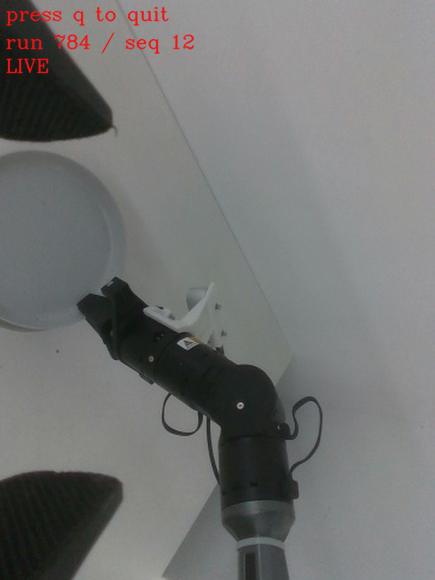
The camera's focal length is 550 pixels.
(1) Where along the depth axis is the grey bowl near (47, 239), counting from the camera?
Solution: The estimated depth of the grey bowl near (47, 239) from the camera is 61.9 cm.
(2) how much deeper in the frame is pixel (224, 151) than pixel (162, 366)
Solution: Behind pixel (162, 366), at a greater camera distance, sits pixel (224, 151), by 25.2 cm.
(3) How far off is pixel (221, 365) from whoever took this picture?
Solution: The distance between the lens and pixel (221, 365) is 48.2 cm.
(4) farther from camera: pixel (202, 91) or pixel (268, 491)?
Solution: Between pixel (202, 91) and pixel (268, 491), the one lying at greater depth is pixel (202, 91).
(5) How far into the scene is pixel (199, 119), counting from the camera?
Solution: From the lens, pixel (199, 119) is about 74.9 cm away.
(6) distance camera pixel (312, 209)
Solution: The range from the camera to pixel (312, 209) is 74.5 cm.
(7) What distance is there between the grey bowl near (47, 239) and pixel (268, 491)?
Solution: The grey bowl near (47, 239) and pixel (268, 491) sit about 37.6 cm from each other.
